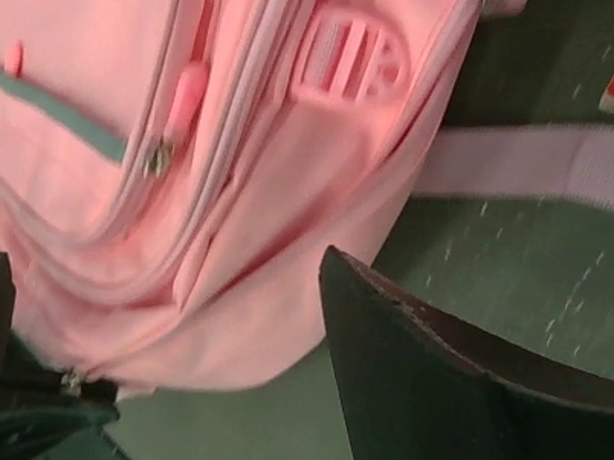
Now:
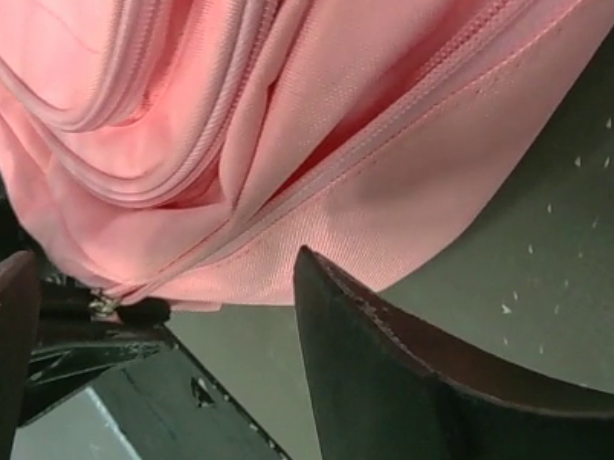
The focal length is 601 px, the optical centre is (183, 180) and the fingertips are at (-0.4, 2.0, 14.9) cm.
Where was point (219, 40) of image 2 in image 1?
[185, 207]
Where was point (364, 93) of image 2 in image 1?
[262, 249]
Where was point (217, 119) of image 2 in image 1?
[177, 253]
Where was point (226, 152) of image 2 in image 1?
[180, 273]
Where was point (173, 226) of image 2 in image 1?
[135, 320]
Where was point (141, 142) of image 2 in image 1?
[117, 262]
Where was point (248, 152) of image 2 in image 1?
[193, 275]
